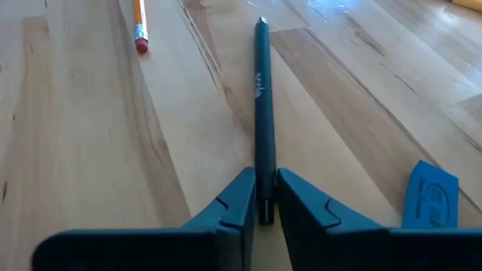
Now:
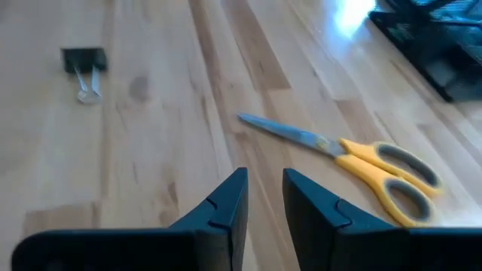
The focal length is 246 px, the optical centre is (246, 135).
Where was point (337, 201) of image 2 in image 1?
on the gripper
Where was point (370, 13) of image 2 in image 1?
out of view
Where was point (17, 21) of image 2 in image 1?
out of view
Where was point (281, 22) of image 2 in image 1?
out of view
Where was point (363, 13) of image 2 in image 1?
out of view
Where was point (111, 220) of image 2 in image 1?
[324, 31]
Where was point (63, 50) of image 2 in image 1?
out of view
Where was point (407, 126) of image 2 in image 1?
out of view
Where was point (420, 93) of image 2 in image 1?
out of view
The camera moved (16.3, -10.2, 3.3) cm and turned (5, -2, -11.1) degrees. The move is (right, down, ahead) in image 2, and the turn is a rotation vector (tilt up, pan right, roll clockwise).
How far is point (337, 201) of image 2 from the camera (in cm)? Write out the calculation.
Same point in image 1: it moves with the camera, so can't triangulate
Depth ~ 7.3 cm
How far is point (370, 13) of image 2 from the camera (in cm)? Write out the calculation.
Same point in image 1: out of view, so can't triangulate
Depth ~ 41.4 cm
